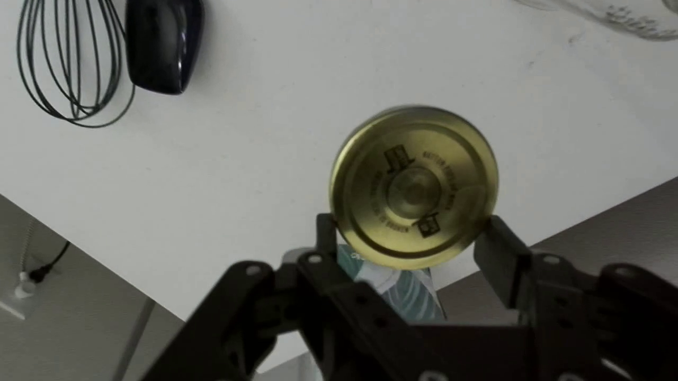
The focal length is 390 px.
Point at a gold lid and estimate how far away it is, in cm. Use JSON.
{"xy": [415, 180], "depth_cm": 15.2}
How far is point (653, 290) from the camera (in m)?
0.11
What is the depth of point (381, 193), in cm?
15.5
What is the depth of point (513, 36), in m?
0.31
